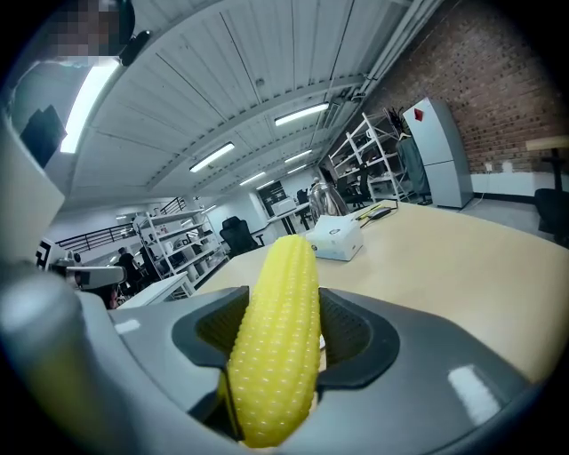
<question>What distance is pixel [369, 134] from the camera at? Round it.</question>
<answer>226 cm</answer>
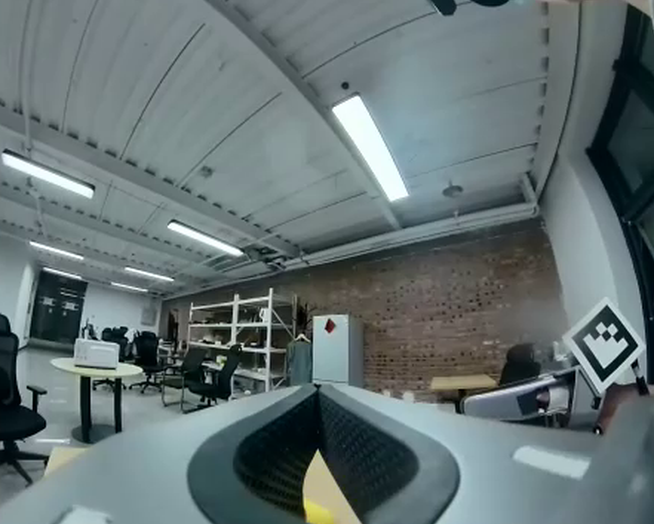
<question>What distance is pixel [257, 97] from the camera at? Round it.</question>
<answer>147 cm</answer>
